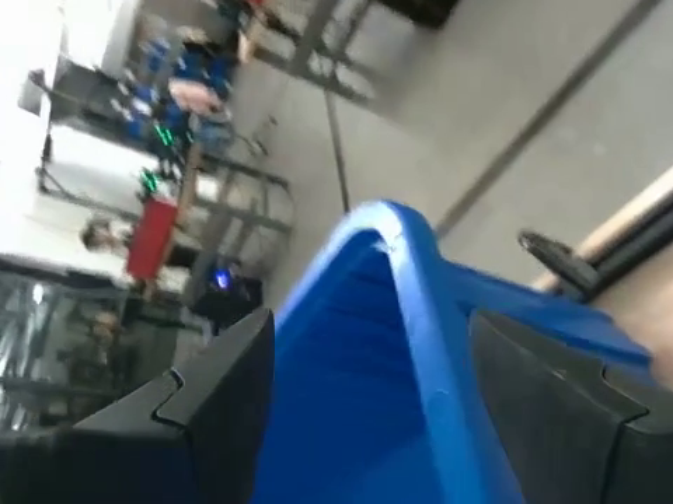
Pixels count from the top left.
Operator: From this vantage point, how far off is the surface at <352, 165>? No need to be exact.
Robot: 2942 millimeters
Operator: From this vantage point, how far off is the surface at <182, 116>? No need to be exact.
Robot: 4150 millimeters
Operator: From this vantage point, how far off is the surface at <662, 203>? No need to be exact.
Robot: 288 millimeters
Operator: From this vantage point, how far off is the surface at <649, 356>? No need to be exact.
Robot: 284 millimeters
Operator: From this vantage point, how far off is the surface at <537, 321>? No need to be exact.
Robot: 244 millimeters
